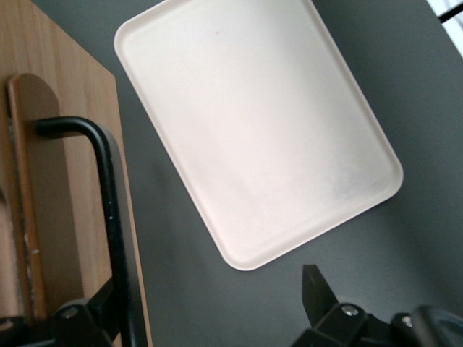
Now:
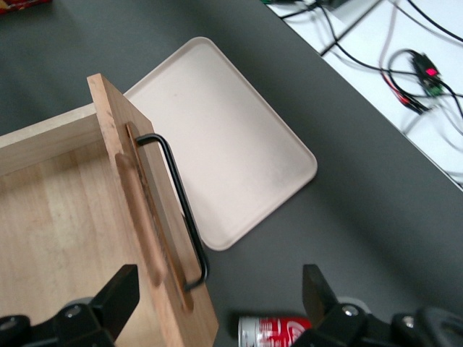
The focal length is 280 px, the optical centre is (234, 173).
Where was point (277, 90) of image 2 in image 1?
[367, 58]
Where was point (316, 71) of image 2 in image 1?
[429, 44]
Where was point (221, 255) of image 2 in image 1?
[242, 277]
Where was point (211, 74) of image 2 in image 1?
[277, 13]
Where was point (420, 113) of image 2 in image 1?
out of view
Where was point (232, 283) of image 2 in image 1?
[250, 316]
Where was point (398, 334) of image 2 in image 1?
on the gripper
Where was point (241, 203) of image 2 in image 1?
[284, 211]
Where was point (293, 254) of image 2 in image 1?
[340, 293]
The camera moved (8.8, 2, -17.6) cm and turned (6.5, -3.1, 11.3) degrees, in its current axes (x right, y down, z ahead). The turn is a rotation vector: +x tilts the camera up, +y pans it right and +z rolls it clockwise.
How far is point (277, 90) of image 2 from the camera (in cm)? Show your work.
Same point in image 1: (367, 58)
Lens distortion: small
Without the rotation = (367, 58) rotated by (-6.5, 3.1, -11.3) degrees = (358, 67)
Disparity in x = 358 − 277 = 81 px
Pixels from centre = 358 − 234 = 124 px
Depth = (focal length × move right − pixels from centre × move ahead) / disparity = (280 × 8.8 − 124 × (-17.6)) / 81 = (2464 − (-2182.4)) / 81 = 4646.4 / 81 = 57.4 cm
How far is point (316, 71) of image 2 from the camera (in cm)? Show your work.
Same point in image 1: (429, 44)
Lens distortion: small
Without the rotation = (429, 44) rotated by (-6.5, 3.1, -11.3) degrees = (415, 41)
Disparity in x = 415 − 316 = 99 px
Pixels from centre = 415 − 234 = 181 px
Depth = (focal length × move right − pixels from centre × move ahead) / disparity = (280 × 8.8 − 181 × (-17.6)) / 99 = (2464 − (-3185.6)) / 99 = 5649.6 / 99 = 57.1 cm
